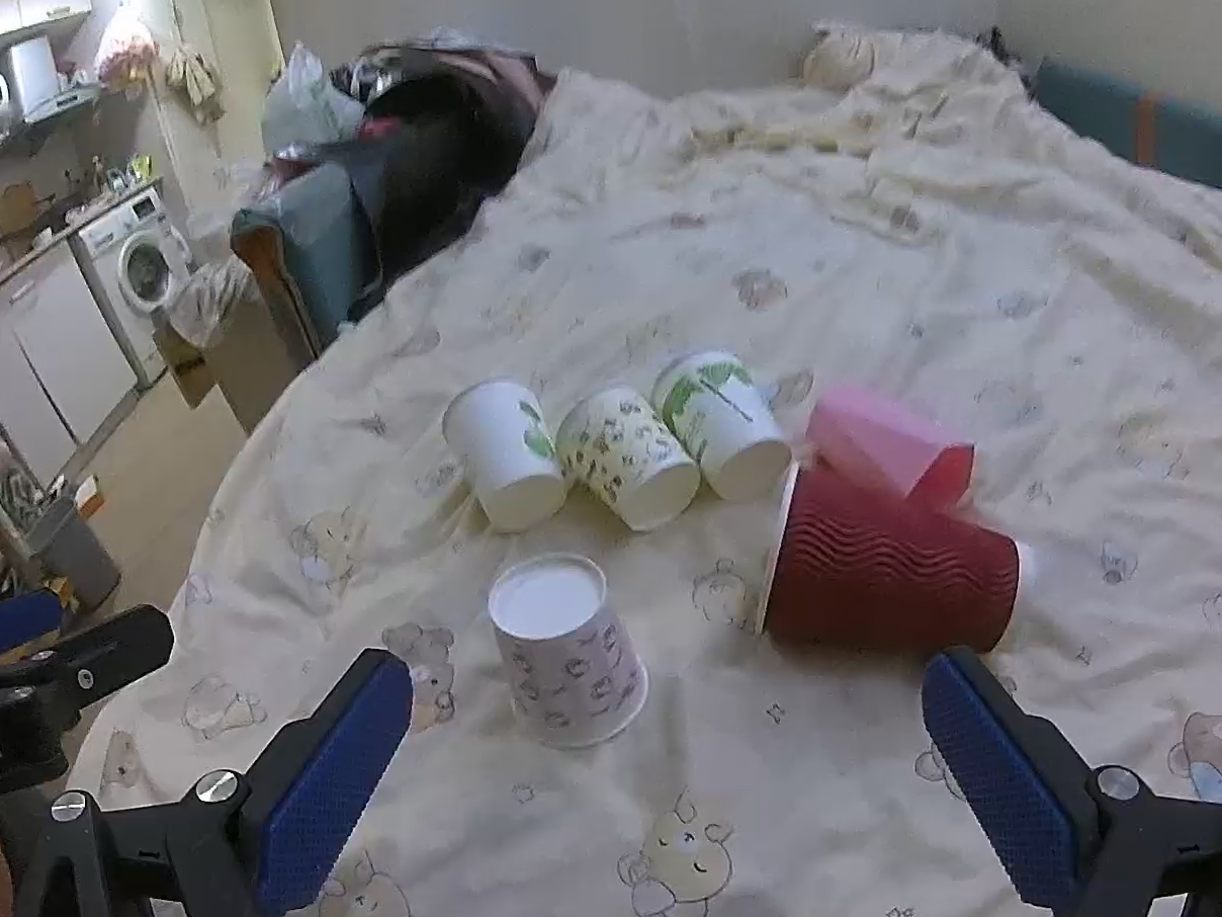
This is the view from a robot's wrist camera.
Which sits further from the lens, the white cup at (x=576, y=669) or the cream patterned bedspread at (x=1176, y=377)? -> Probably the cream patterned bedspread.
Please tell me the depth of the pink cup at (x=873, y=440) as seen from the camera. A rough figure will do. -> I'd say 350 mm.
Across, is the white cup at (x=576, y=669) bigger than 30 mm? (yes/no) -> Yes.
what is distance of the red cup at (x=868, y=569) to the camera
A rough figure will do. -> About 266 mm.
